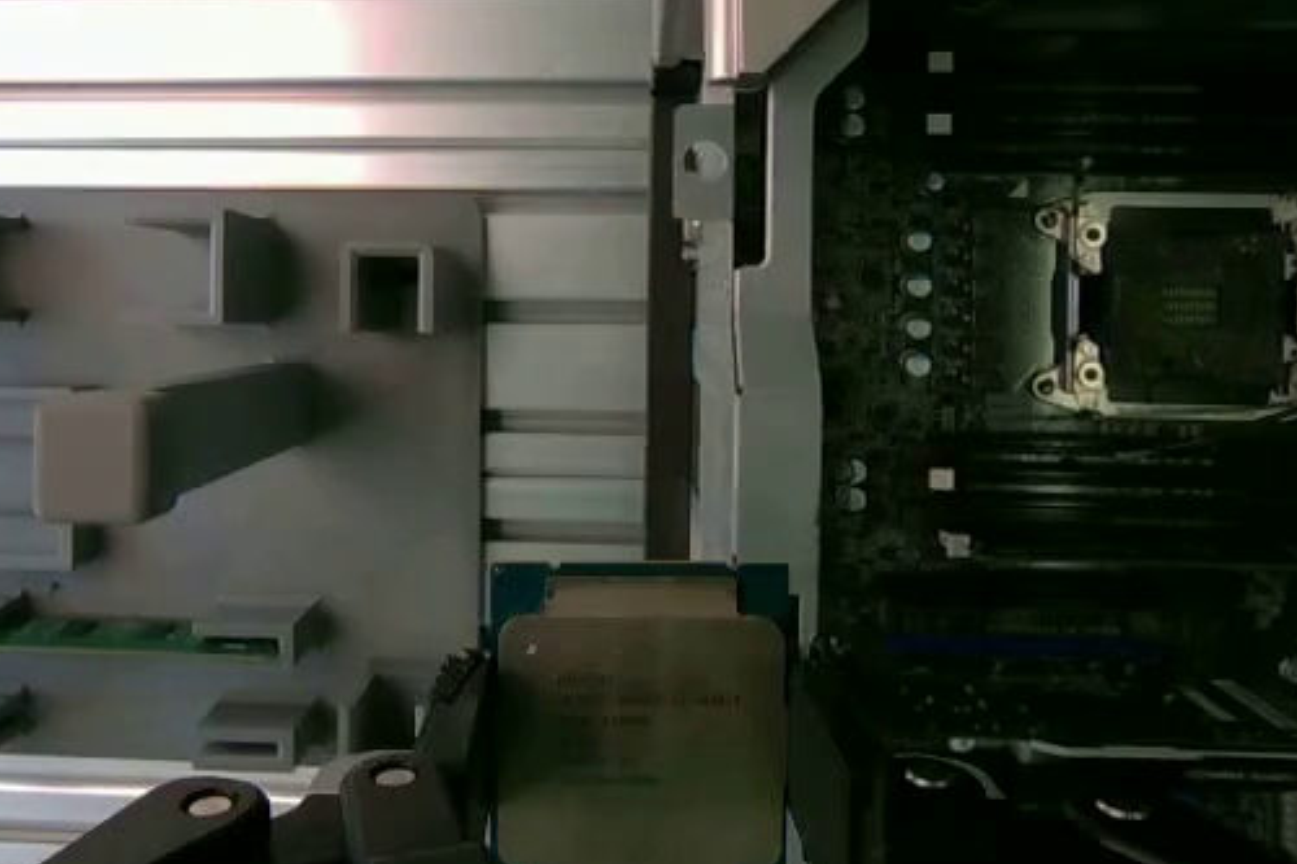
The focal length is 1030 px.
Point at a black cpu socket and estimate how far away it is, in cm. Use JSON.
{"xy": [1184, 307], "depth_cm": 34.0}
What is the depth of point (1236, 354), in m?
0.338
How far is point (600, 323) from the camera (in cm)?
37.3
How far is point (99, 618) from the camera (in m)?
0.374
